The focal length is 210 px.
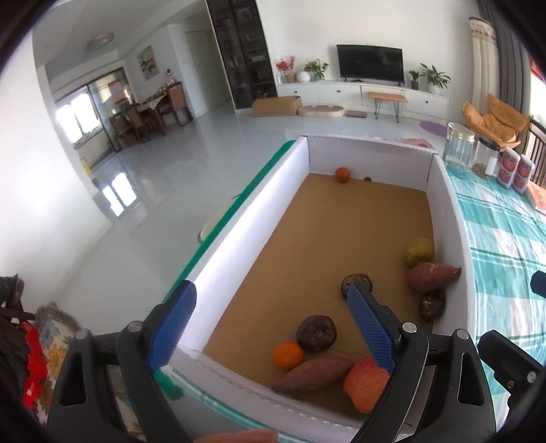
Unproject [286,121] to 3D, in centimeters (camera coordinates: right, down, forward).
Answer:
(19.7, -128.1, 235.1)

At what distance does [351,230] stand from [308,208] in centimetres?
9.5

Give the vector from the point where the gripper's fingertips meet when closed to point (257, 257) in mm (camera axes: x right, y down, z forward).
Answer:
(-20, 15, 202)

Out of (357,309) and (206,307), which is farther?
(206,307)

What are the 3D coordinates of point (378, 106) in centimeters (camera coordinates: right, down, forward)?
(133.4, -148.2, 205.3)

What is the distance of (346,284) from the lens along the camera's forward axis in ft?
0.840

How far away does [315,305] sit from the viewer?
0.857 ft

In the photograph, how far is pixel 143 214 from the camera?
1604mm

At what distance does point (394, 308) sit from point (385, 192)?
248 mm

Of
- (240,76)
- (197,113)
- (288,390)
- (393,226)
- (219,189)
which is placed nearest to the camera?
(288,390)

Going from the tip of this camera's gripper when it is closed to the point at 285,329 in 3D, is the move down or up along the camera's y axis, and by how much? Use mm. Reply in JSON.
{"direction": "down", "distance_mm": 97}

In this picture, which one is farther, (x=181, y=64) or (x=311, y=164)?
(x=181, y=64)

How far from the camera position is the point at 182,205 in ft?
5.153

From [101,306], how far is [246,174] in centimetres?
151.4

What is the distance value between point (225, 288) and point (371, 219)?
27.0cm

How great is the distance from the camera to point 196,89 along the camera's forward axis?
3319mm

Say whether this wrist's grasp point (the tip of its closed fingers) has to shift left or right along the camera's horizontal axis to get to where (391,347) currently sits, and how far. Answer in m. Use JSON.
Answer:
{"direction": "right", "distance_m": 0.044}

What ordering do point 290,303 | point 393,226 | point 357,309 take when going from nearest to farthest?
1. point 357,309
2. point 290,303
3. point 393,226

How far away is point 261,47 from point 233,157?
72.77 inches

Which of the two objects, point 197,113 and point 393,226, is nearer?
point 393,226

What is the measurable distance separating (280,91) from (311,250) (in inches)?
114.63

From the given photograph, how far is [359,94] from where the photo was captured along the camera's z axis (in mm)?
2100

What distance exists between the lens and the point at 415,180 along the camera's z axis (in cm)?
36.6

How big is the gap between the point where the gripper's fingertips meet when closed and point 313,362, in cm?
13.4

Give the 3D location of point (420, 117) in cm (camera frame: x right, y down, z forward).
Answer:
(188.7, -135.7, 188.0)

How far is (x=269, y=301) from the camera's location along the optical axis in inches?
10.90

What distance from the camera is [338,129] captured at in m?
1.935
